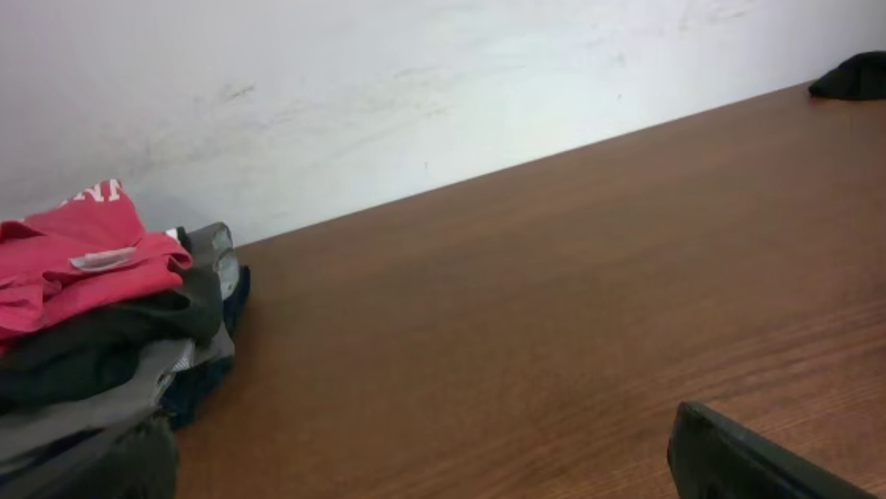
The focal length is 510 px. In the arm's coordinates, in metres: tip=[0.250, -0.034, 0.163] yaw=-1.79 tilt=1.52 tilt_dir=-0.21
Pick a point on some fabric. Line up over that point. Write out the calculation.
Fabric: pixel (21, 432)
Going straight down, the gripper lands: below the picture
Error right in the picture ≈ -0.270 m
Error up in the picture ≈ 0.146 m
Picture right, in the arm's axes = (cos(yaw), sin(yaw)) = (cos(-1.79), sin(-1.79)) = (-0.217, -0.976)
Picture up, in the arm's axes = (-sin(yaw), cos(yaw)) = (0.976, -0.217)
Move = error right · picture right + error up · picture up = -0.270 · (-0.217, -0.976) + 0.146 · (0.976, -0.217) = (0.201, 0.232) m
Goal = tip + move = (0.250, -0.034) + (0.201, 0.232) = (0.451, 0.198) m
Length of the move = √(0.201² + 0.232²) = 0.307 m
Lined up to begin with (within 0.02 m)? 0.307 ≥ 0.02, so no
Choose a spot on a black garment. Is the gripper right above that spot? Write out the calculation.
Black garment: pixel (73, 359)
Going straight down, the gripper lands: below the picture
Error right in the picture ≈ -0.245 m
Error up in the picture ≈ 0.178 m
Picture right, in the arm's axes = (cos(yaw), sin(yaw)) = (cos(-1.79), sin(-1.79)) = (-0.217, -0.976)
Picture up, in the arm's axes = (-sin(yaw), cos(yaw)) = (0.976, -0.217)
Move = error right · picture right + error up · picture up = -0.245 · (-0.217, -0.976) + 0.178 · (0.976, -0.217) = (0.227, 0.200) m
Goal = tip + move = (0.250, -0.034) + (0.227, 0.200) = (0.477, 0.166) m
Length of the move = √(0.227² + 0.200²) = 0.303 m
Lined up (within 0.02 m)? 0.303 ≥ 0.02, so no
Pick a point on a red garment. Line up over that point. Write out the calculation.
Red garment: pixel (35, 276)
Going straight down, the gripper lands: below the picture
Error right in the picture ≈ -0.265 m
Error up in the picture ≈ 0.210 m
Picture right, in the arm's axes = (cos(yaw), sin(yaw)) = (cos(-1.79), sin(-1.79)) = (-0.217, -0.976)
Picture up, in the arm's axes = (-sin(yaw), cos(yaw)) = (0.976, -0.217)
Move = error right · picture right + error up · picture up = -0.265 · (-0.217, -0.976) + 0.210 · (0.976, -0.217) = (0.262, 0.213) m
Goal = tip + move = (0.250, -0.034) + (0.262, 0.213) = (0.512, 0.179) m
Length of the move = √(0.262² + 0.213²) = 0.338 m
Lined up to begin with (within 0.02 m)? 0.338 ≥ 0.02, so no
